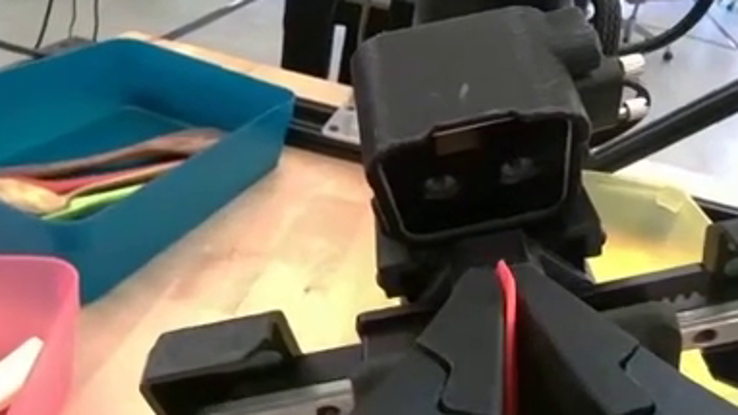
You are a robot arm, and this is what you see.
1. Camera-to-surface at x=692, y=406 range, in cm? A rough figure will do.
6 cm.
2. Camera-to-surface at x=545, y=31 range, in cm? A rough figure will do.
15 cm.
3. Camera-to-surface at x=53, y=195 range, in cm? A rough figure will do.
39 cm.
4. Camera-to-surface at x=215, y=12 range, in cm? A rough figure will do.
256 cm.
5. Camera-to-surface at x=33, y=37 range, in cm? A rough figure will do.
232 cm.
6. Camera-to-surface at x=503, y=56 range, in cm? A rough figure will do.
15 cm.
